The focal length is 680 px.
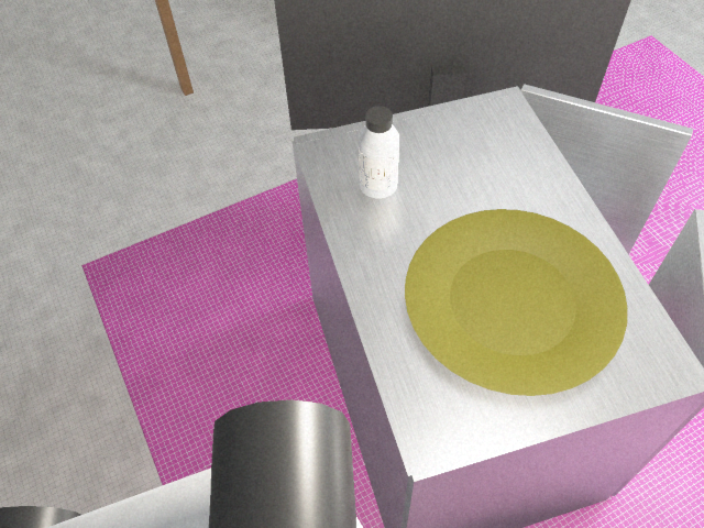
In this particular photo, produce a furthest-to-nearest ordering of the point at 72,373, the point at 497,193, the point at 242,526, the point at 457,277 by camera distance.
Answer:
the point at 72,373 → the point at 497,193 → the point at 457,277 → the point at 242,526

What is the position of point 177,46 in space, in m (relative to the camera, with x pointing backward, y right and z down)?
(-2.322, -0.596, -0.743)

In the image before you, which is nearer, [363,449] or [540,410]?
[540,410]

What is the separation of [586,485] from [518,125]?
0.476m

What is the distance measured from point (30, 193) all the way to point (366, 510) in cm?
174.9

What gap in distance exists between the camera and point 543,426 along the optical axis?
66.0 centimetres

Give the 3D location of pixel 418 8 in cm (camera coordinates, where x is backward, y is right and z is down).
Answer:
(-105.1, 10.3, -39.6)

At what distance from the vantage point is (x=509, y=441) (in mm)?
652

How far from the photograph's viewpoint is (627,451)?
0.788 metres

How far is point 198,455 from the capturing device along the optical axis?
41.40 inches

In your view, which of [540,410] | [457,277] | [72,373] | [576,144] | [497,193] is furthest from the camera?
[72,373]

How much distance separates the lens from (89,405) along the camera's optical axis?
180.1 cm

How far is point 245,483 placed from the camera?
1.143ft

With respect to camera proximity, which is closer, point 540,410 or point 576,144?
point 540,410

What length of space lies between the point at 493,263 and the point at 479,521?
0.340m

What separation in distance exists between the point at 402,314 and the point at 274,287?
0.528 m

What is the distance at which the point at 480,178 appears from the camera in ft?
2.775

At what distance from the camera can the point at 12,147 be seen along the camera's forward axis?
92.87 inches

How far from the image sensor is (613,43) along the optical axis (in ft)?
3.677

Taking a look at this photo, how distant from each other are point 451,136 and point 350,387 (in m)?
0.372

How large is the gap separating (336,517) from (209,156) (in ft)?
6.826

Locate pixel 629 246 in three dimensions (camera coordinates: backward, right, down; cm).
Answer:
(-108.3, 44.3, -2.7)

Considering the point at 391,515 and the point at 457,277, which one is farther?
the point at 391,515
